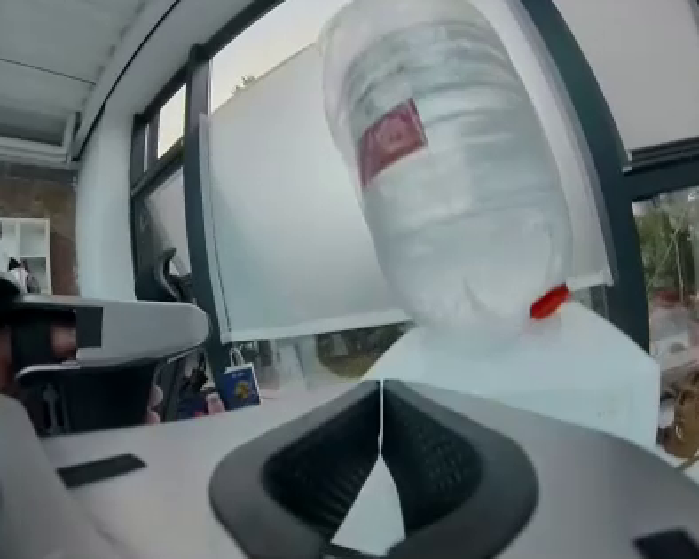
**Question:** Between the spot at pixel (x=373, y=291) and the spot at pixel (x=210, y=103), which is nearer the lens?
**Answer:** The spot at pixel (x=373, y=291)

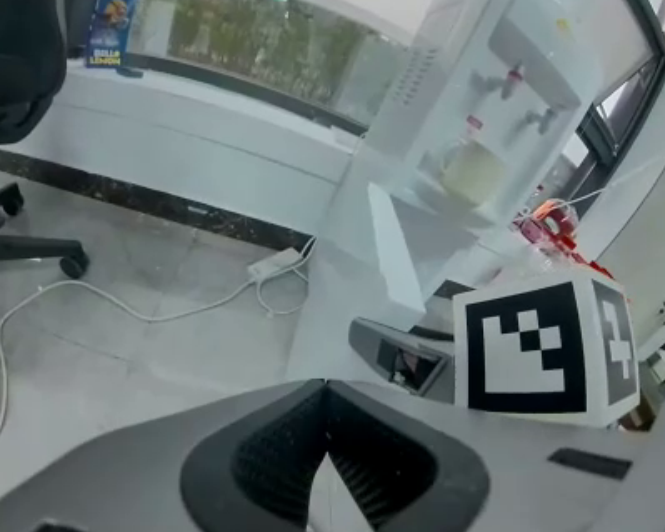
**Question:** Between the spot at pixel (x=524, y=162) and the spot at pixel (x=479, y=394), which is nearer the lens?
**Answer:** The spot at pixel (x=479, y=394)

